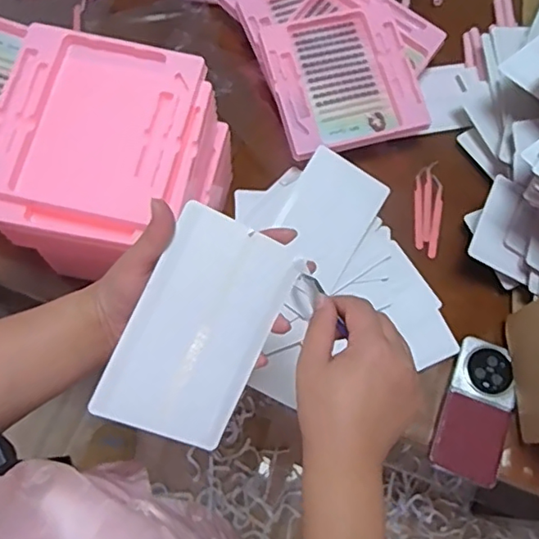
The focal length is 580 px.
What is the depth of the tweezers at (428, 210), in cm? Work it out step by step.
Opposite edges: (429, 164), (429, 258)
Actual span parallel to the image plane ≈ 12.8 cm
Span in pixels = 258 − 164 = 94 px
Distance from the camera = focal length × actual span ÷ span in pixels = 580 × 12.8 ÷ 94 = 79.0 cm
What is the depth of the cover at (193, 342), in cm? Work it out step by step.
Opposite edges: (246, 227), (148, 432)
Actual span parallel to the image plane ≈ 17.8 cm
Span in pixels = √((246 − 148)² + (432 − 227)²) = 227 px
Distance from the camera = focal length × actual span ÷ span in pixels = 580 × 17.8 ÷ 227 = 45.5 cm
